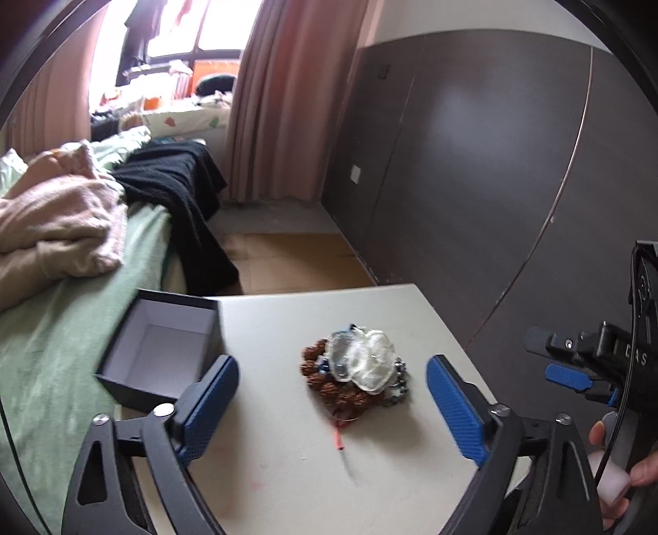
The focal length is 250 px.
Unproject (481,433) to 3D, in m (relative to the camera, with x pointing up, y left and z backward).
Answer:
(-0.046, -0.047, -0.058)

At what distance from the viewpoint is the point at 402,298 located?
0.389m

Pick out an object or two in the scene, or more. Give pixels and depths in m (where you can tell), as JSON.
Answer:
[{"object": "dark panelled wall", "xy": [473, 165], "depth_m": 0.609}, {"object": "small white table", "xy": [288, 473], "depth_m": 0.173}, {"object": "bed", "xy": [54, 329]}]

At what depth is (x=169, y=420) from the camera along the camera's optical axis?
0.060 meters

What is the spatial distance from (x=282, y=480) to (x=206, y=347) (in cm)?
13.3

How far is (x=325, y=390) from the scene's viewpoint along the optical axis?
0.228 m

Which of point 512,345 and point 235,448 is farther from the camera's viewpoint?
point 512,345

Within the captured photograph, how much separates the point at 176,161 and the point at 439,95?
98.2cm

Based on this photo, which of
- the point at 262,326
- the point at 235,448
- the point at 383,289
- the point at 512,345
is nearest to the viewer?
the point at 235,448

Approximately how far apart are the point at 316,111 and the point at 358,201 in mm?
625

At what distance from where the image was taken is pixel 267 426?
20.5 cm

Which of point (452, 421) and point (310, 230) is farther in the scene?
point (310, 230)

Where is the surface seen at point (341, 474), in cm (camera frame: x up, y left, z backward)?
(-16.9, -1.0, -18.1)

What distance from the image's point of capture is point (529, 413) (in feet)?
1.479

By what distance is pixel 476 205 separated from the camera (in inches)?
24.69

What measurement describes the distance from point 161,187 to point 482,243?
0.881 m

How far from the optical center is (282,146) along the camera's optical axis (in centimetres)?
133.0

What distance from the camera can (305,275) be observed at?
1107 mm
